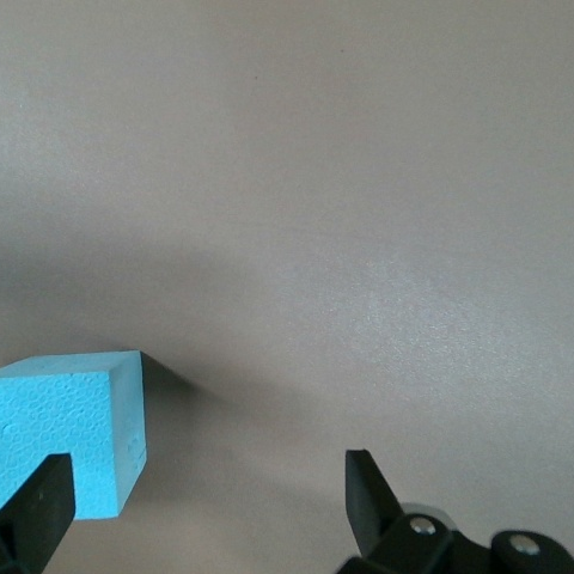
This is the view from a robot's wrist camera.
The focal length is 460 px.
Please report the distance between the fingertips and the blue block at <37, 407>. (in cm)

7.4 cm

